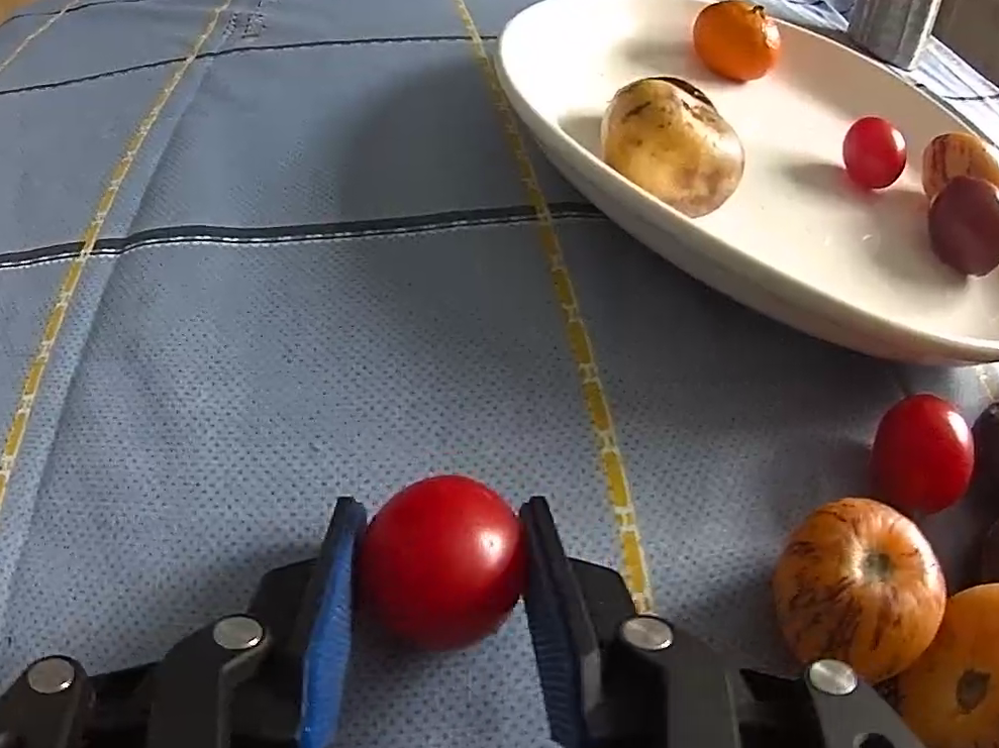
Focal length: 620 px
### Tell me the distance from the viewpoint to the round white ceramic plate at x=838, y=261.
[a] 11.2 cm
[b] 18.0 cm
b

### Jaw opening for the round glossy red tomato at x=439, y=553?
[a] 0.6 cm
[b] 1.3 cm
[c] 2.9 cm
c

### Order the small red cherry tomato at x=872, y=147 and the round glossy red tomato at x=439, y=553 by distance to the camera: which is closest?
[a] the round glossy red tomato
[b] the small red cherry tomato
a

